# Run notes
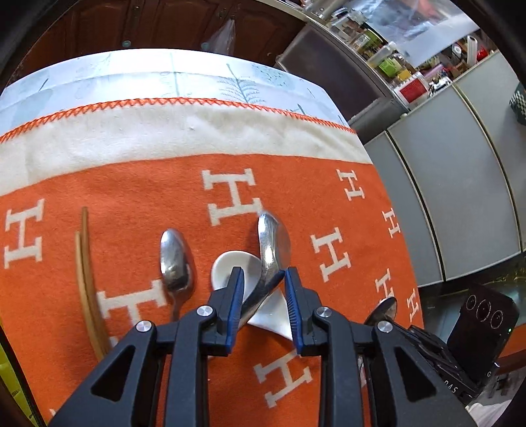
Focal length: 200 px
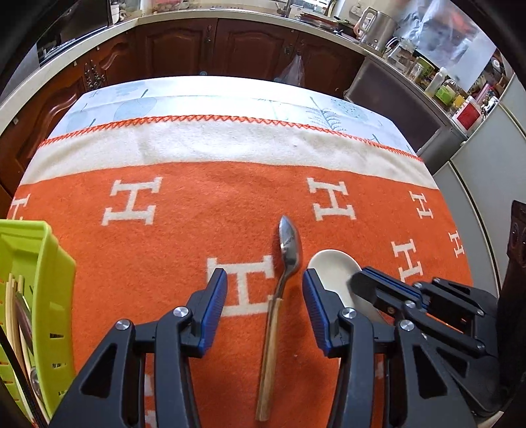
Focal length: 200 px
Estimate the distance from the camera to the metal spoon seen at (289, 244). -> 133 mm
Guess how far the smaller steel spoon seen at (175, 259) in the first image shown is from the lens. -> 105 mm
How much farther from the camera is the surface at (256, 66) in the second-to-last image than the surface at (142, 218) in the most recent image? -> 132 mm
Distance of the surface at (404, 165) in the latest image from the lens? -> 259 mm
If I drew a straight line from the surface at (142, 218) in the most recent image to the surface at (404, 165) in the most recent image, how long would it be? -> 355 mm
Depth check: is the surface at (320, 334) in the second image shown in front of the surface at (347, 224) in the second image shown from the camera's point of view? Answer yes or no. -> yes
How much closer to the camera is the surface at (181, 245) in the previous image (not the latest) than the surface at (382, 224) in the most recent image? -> 67 mm
